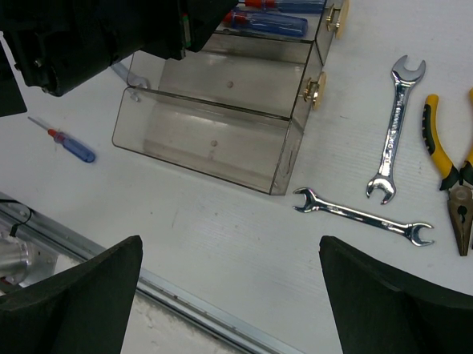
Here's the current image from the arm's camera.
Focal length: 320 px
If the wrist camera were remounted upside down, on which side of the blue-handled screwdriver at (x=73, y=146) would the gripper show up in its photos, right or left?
left
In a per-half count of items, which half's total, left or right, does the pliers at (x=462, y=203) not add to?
left
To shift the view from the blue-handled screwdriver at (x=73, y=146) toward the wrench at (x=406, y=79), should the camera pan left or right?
right
